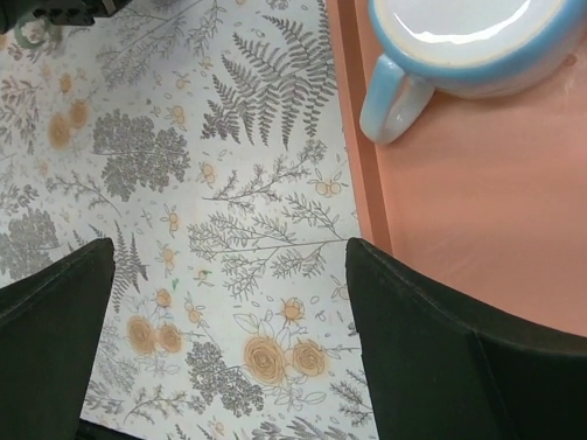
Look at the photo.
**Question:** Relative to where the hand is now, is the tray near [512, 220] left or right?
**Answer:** right

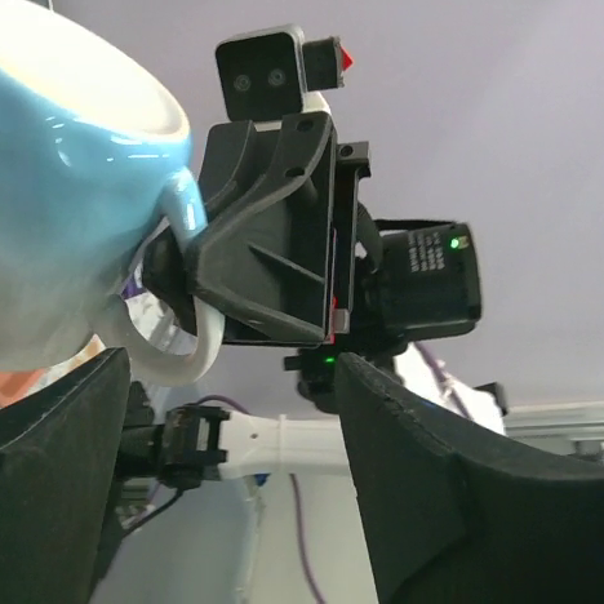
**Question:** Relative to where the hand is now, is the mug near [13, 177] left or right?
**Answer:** left

